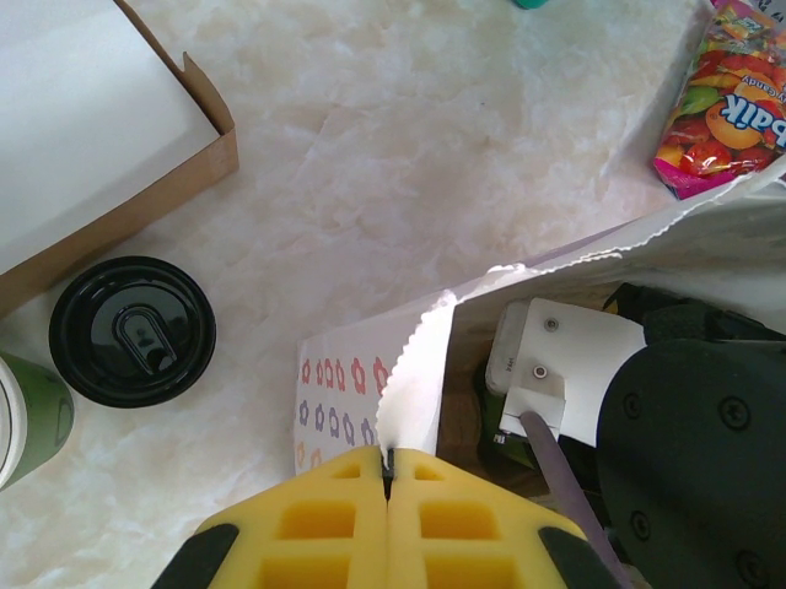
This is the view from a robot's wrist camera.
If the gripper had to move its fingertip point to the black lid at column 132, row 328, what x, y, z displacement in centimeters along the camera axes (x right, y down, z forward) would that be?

(-15.8, -1.6, 20.5)

